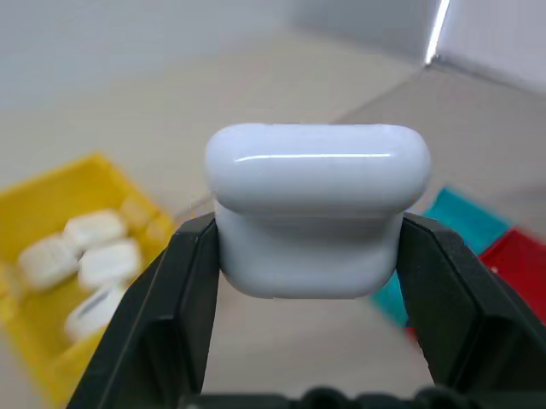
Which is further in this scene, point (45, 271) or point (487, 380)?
point (45, 271)

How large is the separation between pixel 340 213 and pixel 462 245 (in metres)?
0.028

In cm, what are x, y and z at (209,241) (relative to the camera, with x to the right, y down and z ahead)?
(-1.6, 0.9, 8.3)

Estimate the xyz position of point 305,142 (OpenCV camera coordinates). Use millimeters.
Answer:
(7, -14, 73)

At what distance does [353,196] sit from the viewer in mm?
72

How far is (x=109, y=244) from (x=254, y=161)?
0.256 meters

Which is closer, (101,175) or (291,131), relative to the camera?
(291,131)

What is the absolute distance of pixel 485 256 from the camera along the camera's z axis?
0.286m

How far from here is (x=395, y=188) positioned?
7.2cm

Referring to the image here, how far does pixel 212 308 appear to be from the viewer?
86 millimetres

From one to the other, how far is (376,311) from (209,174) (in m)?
0.235

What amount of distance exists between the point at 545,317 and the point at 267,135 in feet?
0.987

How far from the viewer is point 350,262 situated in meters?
0.088

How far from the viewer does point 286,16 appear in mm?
800

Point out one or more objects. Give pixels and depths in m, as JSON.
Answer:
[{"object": "white case", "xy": [317, 204], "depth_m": 0.074}]

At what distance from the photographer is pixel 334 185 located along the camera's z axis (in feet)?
0.234

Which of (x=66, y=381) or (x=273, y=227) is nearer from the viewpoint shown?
(x=273, y=227)

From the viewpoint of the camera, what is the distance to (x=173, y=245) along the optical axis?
0.249ft
